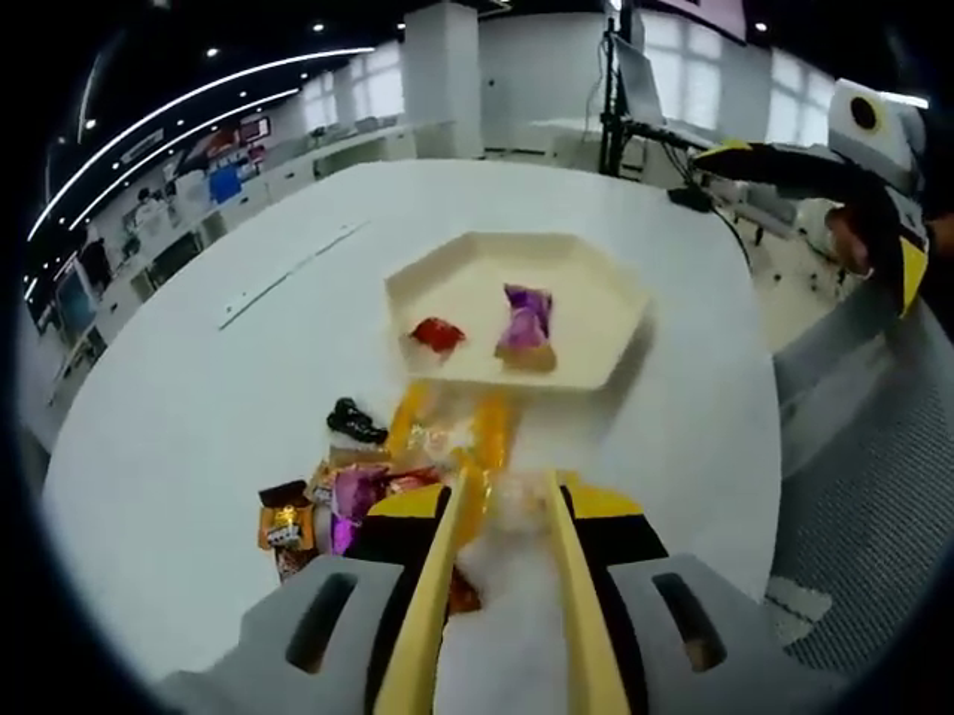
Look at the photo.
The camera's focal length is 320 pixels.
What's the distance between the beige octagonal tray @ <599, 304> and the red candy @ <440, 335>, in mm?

about 142 millimetres

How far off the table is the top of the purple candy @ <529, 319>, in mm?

about 27 millimetres

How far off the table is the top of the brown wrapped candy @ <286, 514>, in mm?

about 25 millimetres

